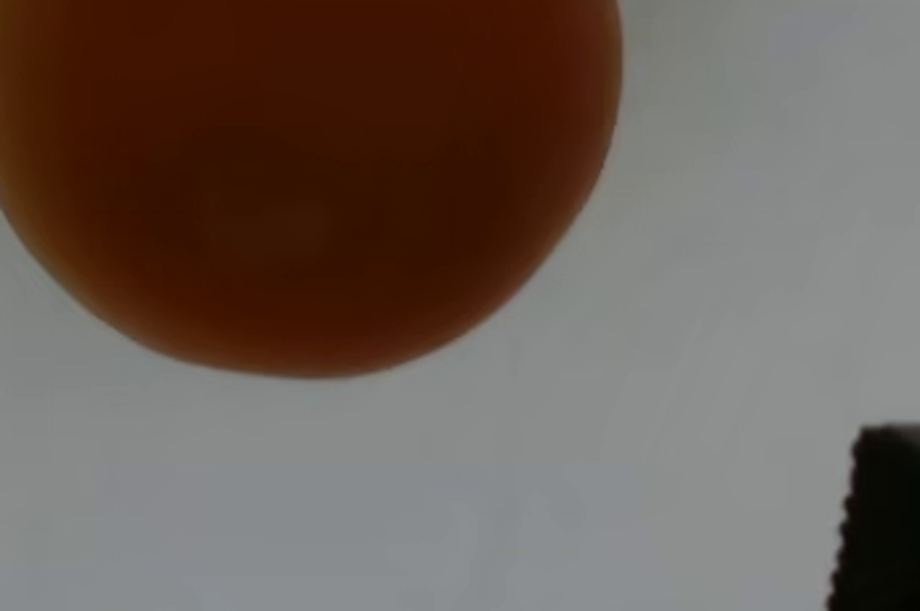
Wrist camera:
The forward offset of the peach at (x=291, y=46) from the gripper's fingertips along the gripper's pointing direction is 29 millimetres.
